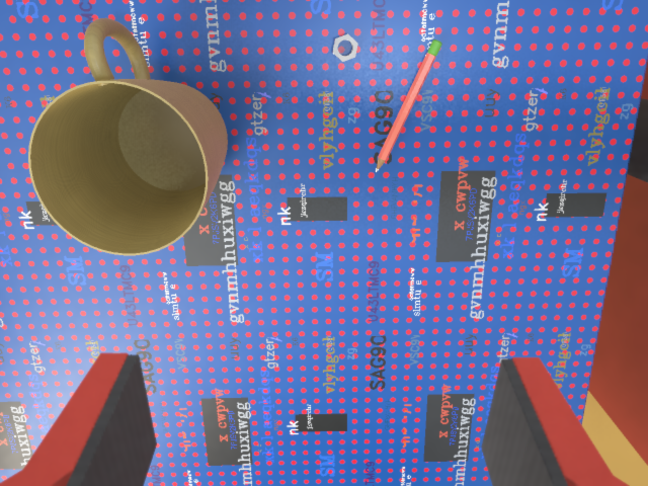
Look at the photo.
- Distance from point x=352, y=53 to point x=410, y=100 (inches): 2.1
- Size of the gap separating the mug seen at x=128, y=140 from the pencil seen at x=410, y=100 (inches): 4.4
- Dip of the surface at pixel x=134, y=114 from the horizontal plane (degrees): 0
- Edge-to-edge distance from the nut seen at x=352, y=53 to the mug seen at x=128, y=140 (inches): 3.6
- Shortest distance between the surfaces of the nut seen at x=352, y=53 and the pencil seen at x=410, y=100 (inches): 1.8
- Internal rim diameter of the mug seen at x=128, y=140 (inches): 3.7
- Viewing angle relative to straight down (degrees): 20
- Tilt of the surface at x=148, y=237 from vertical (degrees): 2
